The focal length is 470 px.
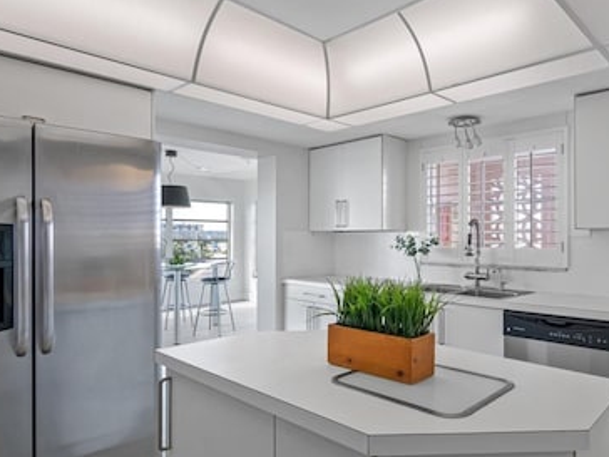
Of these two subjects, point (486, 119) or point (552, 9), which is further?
point (486, 119)

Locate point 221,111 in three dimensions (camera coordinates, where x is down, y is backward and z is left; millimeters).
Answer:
(-794, -3314, 532)

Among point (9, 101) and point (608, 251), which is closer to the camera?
point (9, 101)

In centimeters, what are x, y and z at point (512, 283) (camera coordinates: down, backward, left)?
(42, -337, -160)

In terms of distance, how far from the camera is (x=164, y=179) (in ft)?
30.3

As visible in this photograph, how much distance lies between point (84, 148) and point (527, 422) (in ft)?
7.42

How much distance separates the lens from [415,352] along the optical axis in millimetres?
1311

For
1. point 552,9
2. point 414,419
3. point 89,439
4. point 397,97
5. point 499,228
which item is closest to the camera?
point 414,419

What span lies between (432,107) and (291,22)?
1016mm

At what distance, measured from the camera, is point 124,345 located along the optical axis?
256 cm

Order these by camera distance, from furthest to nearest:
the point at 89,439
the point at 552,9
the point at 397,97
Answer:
the point at 397,97 > the point at 89,439 > the point at 552,9

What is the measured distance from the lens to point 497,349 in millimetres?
2745

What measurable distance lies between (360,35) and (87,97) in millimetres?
1514

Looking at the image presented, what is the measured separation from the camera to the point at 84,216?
2441 mm

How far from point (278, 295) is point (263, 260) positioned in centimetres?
38

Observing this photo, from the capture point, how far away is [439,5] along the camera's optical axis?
7.76ft

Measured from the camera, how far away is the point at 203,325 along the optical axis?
7785mm

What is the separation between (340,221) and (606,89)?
237cm

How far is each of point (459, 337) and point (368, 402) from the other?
200 cm

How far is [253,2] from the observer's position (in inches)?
95.8

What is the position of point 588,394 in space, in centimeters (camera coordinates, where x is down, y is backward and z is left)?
(44, -115, -76)

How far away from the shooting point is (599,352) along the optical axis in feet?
7.49

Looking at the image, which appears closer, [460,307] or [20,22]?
[20,22]
